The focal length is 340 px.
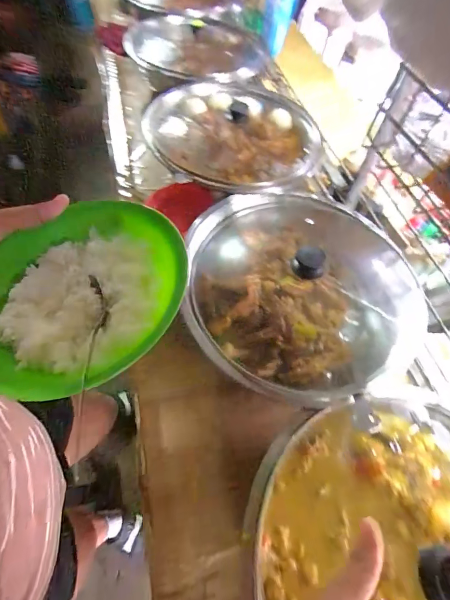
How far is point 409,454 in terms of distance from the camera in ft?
1.32

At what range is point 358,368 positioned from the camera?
43.3 cm

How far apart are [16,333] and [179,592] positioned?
0.33 metres

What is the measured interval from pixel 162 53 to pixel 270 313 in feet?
2.42

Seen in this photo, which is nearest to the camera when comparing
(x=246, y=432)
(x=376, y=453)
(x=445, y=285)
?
(x=376, y=453)

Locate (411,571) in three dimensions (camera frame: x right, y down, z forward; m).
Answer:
(0.180, 0.254, 0.359)

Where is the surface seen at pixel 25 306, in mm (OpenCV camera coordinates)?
(-160, 2, 275)

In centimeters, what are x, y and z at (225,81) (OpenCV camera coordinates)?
(0.3, -47.9, 66.5)

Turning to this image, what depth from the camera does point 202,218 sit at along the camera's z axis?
19.16 inches

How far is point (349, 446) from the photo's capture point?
41.1 cm

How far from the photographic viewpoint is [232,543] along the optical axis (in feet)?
1.37

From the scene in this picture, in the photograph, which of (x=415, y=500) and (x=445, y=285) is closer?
(x=415, y=500)

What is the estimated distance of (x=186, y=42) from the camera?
30.14 inches

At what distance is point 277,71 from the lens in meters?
0.79

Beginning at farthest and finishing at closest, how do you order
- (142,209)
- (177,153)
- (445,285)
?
(445,285)
(177,153)
(142,209)

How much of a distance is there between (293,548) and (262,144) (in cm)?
60.3

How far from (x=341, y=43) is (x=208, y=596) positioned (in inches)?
113.65

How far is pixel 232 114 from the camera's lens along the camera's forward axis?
0.55 meters

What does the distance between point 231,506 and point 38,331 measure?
1.039ft

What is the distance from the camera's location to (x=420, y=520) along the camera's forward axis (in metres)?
0.38

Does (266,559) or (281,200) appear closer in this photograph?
(266,559)

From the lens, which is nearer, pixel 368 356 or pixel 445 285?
pixel 368 356

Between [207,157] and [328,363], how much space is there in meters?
0.42
